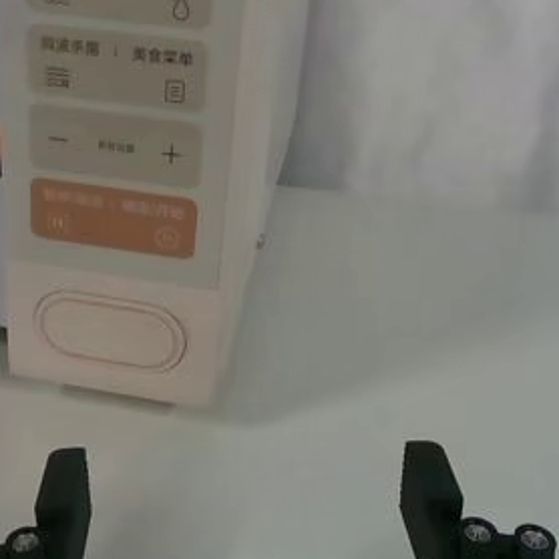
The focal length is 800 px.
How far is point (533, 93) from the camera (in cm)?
57.2
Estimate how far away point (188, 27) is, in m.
0.241
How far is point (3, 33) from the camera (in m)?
0.252
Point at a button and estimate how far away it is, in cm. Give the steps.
Location: (85, 326)
Opposite edges: (37, 319), (186, 343)
Span in the image = √((186 - 37)² + (343 - 319)²) = 151 px
True span ≈ 5.6 cm
Depth = focal length × true span / span in the image = 800 × 5.6 / 151 = 29.7 cm
